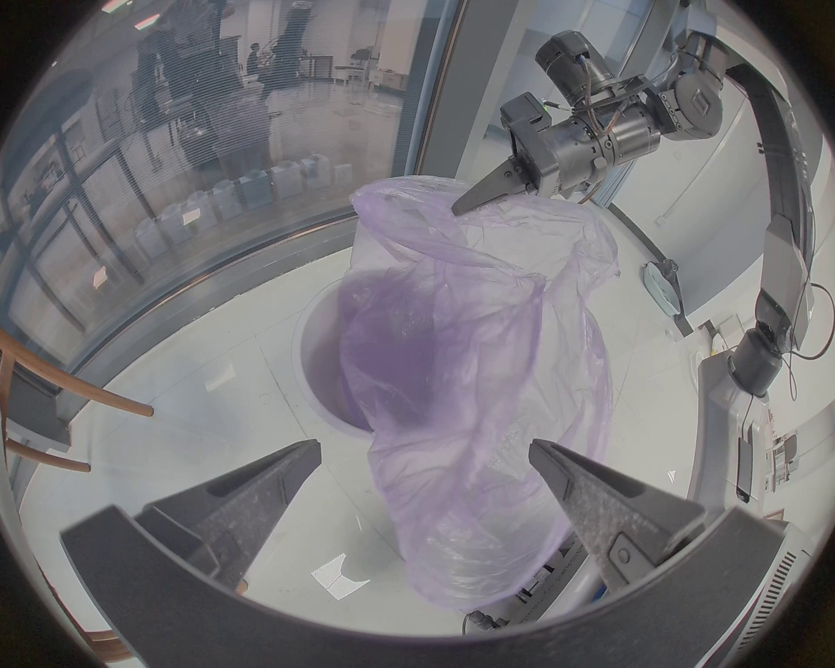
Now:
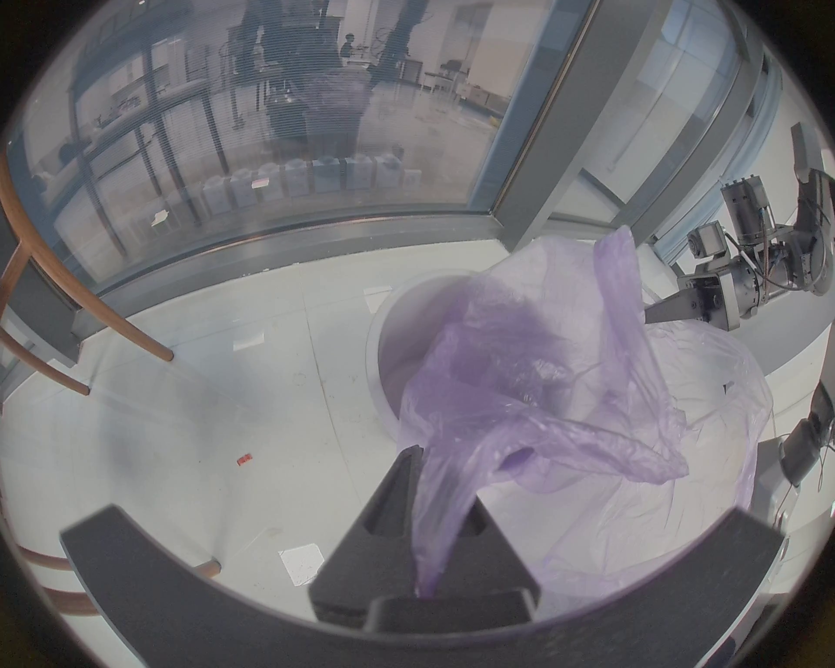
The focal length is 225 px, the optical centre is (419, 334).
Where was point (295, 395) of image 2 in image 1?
[264, 413]
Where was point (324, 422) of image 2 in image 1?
[294, 429]
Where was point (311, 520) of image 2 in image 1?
[306, 516]
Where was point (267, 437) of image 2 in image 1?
[251, 455]
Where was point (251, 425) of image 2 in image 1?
[235, 450]
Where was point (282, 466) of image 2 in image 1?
hidden
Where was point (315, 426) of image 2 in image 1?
[288, 435]
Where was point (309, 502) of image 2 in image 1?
[301, 500]
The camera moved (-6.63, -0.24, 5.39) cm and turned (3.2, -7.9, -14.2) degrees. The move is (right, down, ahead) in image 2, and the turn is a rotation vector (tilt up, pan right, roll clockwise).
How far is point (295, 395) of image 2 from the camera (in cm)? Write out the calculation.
Match in image 1: (264, 413)
Lens distortion: too large to triangulate
Depth: about 36.4 cm
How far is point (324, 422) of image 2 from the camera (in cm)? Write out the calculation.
Match in image 1: (294, 429)
Lens distortion: too large to triangulate
Depth: about 35.6 cm
